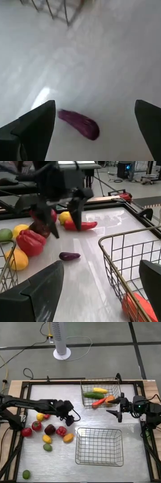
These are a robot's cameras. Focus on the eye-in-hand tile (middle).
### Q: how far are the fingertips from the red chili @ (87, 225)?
43.1 cm

